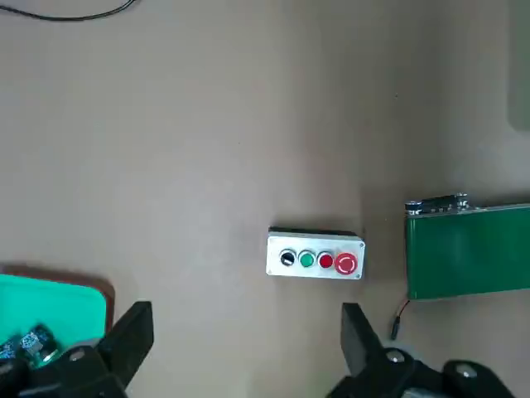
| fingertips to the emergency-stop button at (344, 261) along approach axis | 38.4 cm |
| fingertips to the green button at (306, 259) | 40.9 cm |
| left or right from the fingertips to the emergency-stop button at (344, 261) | Right |
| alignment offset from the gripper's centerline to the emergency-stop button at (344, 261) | Right by 13.5 cm, then down by 9.7 cm |
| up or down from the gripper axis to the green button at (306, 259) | Down |
